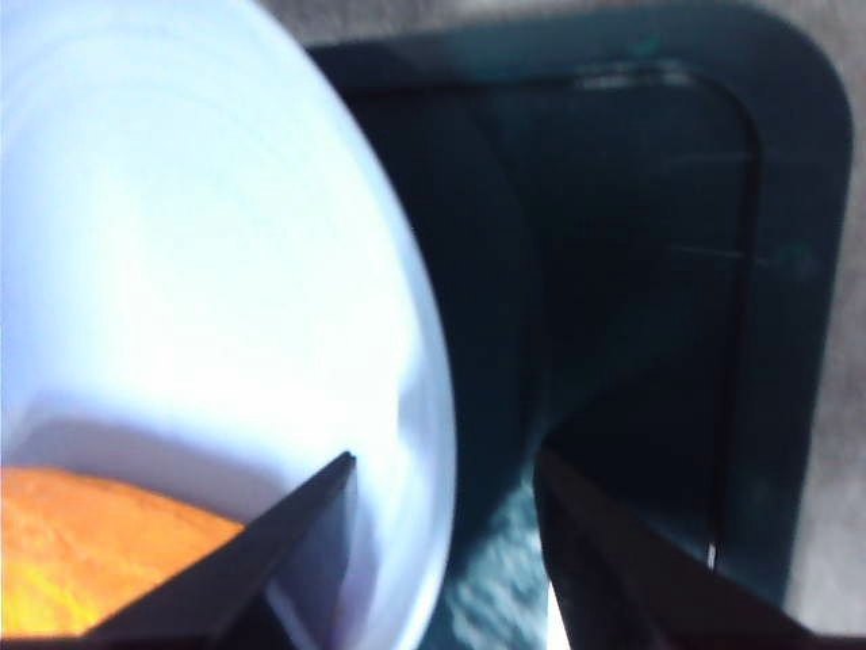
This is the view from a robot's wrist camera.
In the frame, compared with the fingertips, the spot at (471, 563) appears lower.
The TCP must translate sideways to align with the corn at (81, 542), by 3.5 inches left.
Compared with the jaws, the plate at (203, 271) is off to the left.
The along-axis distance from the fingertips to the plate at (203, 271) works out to 1.8 inches.
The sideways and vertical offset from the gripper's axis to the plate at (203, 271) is 2.4 inches left and 1.1 inches up.
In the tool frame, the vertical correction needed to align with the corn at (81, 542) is 1.2 inches down.
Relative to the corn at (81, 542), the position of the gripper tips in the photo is higher.
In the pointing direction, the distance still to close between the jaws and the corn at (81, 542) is 0.6 inches.
